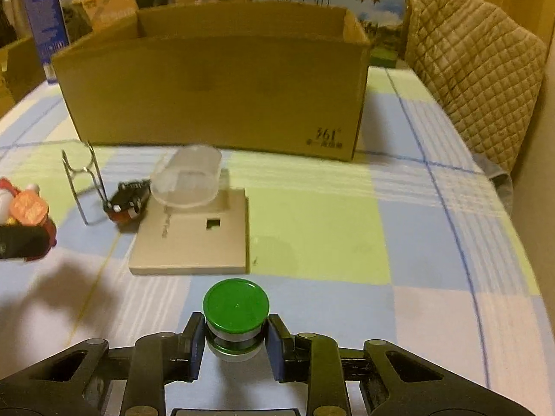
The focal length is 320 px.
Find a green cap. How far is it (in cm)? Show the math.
Location: (236, 306)
Edge pixels: (203, 306), (268, 306)
Span in pixels = 268 − 203 = 65 px
Real span ≈ 2.6 cm
Distance from the camera = focal length × real span ÷ span in pixels = 320 × 2.6 ÷ 65 = 12.8 cm
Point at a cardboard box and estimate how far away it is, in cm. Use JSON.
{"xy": [260, 76], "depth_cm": 25.8}
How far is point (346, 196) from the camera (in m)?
0.277
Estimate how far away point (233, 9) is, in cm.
37.1
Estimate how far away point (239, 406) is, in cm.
16.9
